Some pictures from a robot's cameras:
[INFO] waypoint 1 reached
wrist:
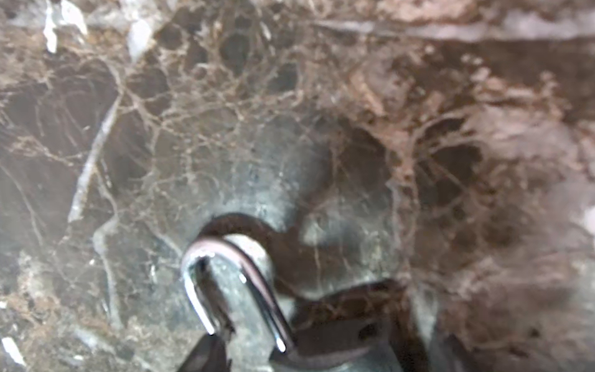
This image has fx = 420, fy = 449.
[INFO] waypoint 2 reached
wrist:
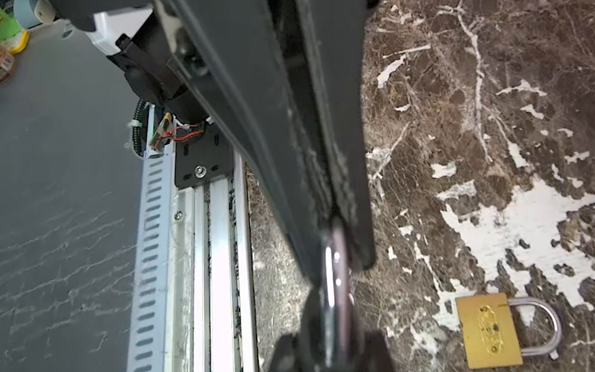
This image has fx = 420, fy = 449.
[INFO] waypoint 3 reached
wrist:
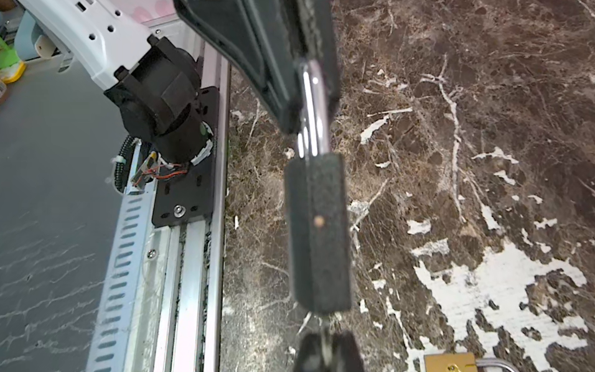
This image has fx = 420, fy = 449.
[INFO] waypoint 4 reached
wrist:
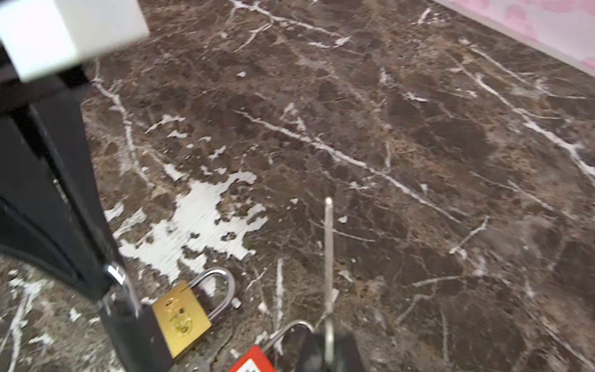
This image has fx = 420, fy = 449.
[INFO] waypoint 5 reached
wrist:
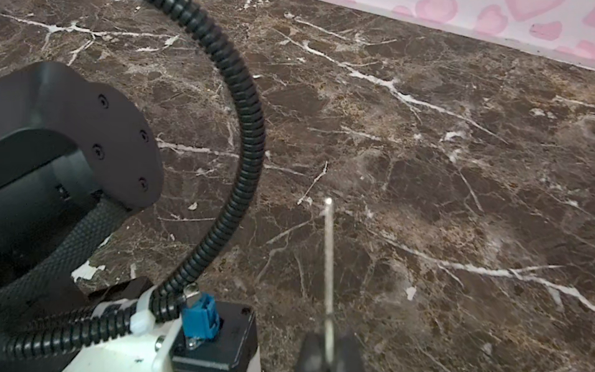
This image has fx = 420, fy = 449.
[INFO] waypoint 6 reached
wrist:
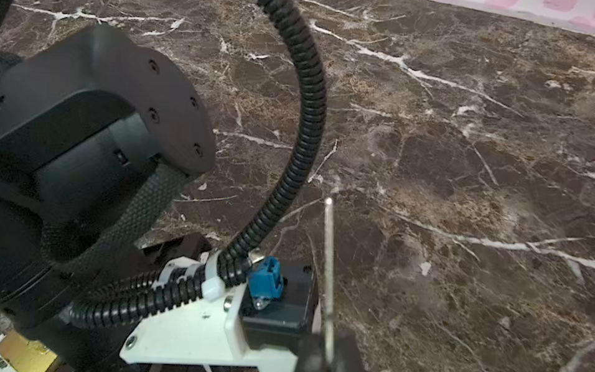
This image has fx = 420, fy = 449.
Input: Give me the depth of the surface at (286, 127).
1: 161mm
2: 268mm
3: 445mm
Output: 3: 445mm
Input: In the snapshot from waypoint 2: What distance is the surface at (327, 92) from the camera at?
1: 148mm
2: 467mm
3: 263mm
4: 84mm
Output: 4: 84mm
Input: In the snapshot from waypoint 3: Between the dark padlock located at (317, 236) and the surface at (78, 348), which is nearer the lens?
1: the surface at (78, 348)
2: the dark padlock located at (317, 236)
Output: 2: the dark padlock located at (317, 236)
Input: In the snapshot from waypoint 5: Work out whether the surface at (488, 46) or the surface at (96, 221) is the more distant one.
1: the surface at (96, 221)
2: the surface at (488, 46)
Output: 2: the surface at (488, 46)
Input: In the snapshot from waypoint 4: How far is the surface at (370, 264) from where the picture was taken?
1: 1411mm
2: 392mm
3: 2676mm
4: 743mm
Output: 2: 392mm
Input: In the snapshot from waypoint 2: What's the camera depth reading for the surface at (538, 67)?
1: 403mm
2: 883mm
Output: 1: 403mm
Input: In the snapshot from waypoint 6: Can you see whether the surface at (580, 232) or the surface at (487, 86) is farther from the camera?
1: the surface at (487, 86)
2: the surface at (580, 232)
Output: 1: the surface at (487, 86)
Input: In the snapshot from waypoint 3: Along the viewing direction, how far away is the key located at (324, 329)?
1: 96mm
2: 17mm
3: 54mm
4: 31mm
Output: 1: 96mm
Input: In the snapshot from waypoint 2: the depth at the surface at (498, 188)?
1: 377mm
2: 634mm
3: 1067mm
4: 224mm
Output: 1: 377mm
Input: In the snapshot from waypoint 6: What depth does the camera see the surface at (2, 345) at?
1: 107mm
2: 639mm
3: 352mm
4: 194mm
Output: 3: 352mm
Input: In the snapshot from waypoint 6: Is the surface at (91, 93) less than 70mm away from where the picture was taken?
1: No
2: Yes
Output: 1: No
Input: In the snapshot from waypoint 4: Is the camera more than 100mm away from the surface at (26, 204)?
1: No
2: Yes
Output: 2: Yes
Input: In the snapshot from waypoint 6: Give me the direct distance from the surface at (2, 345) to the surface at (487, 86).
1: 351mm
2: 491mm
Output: 2: 491mm
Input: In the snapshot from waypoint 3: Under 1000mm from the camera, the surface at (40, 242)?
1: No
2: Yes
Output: 2: Yes
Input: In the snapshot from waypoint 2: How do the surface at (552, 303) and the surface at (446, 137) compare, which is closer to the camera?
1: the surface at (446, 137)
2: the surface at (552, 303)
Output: 2: the surface at (552, 303)
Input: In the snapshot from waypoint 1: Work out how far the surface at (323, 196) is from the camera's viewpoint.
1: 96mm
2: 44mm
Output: 1: 96mm
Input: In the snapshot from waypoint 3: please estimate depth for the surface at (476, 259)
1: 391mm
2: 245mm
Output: 1: 391mm
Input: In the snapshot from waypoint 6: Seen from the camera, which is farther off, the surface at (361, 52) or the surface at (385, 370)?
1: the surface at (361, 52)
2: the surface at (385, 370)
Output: 1: the surface at (361, 52)
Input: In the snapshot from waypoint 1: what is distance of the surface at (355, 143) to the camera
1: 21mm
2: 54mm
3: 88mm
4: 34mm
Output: 3: 88mm
